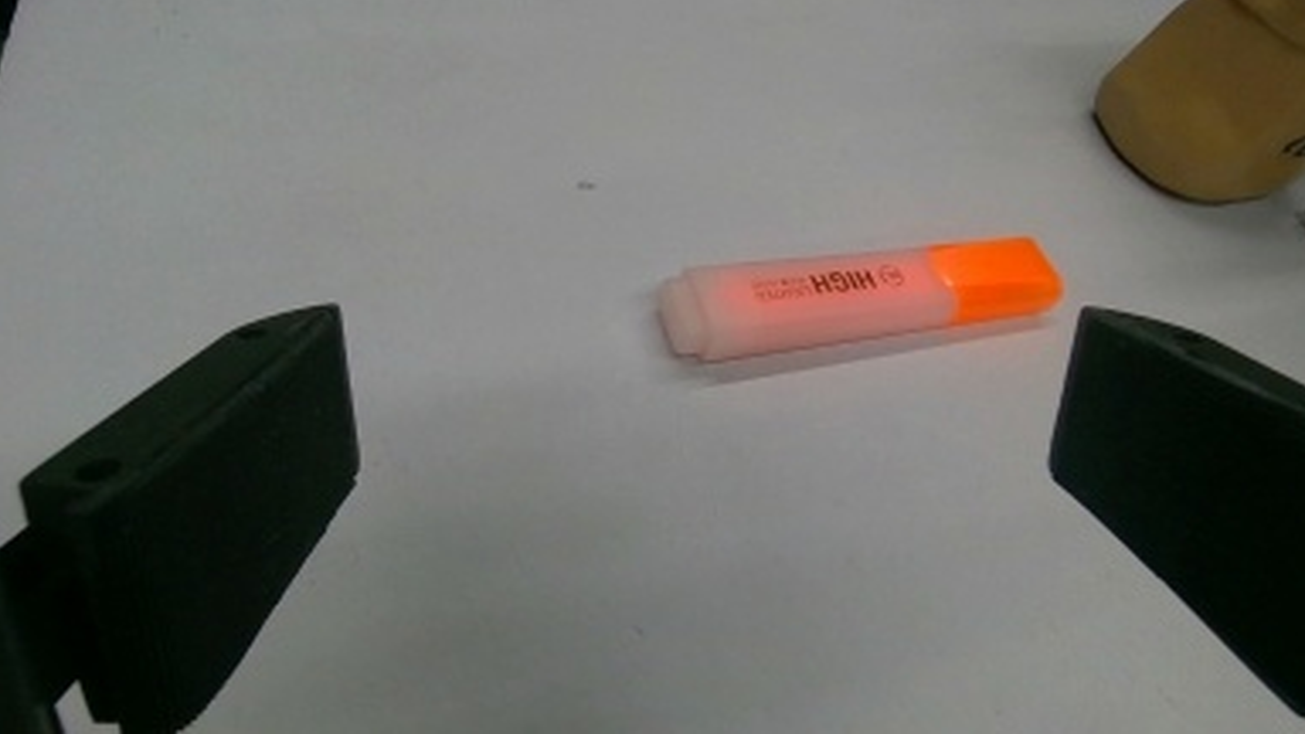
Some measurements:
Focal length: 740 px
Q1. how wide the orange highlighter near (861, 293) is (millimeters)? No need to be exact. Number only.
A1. 23

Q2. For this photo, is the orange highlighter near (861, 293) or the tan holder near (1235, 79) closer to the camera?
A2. orange highlighter

